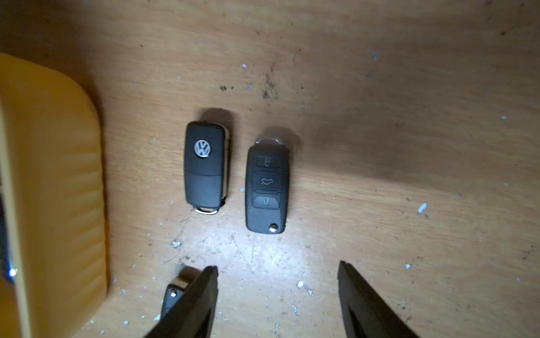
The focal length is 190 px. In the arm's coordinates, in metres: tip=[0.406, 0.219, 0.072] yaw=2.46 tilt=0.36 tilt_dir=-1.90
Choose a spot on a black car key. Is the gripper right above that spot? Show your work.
Black car key: pixel (267, 170)
Where the gripper would land: (282, 231)
Offset right in the image ≈ -0.010 m
Offset up in the image ≈ 0.043 m
Image right, in the arm's axes = (cos(yaw), sin(yaw)) = (cos(2.46), sin(2.46)) = (-0.777, 0.630)
Image up, in the arm's axes = (-sin(yaw), cos(yaw)) = (-0.630, -0.777)
Move = offset right × image right + offset up × image up = -0.010 × (-0.777, 0.630) + 0.043 × (-0.630, -0.777) = (-0.019, -0.040) m
New position = tip + move = (0.406, 0.219) + (-0.019, -0.040) = (0.387, 0.179) m
Distance to move = √((-0.019)² + (-0.040)²) = 0.044 m
Lined up (within 0.02 m)? 0.044 ≥ 0.02, so no
